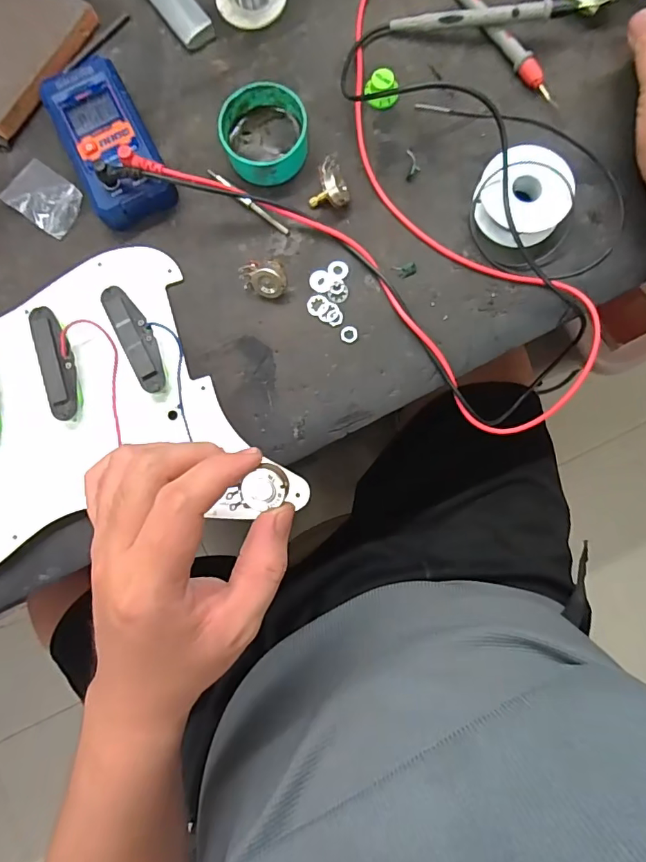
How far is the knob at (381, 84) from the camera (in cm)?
34.5
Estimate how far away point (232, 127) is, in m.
0.325
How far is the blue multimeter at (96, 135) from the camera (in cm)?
34.1
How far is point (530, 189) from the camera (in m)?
0.313
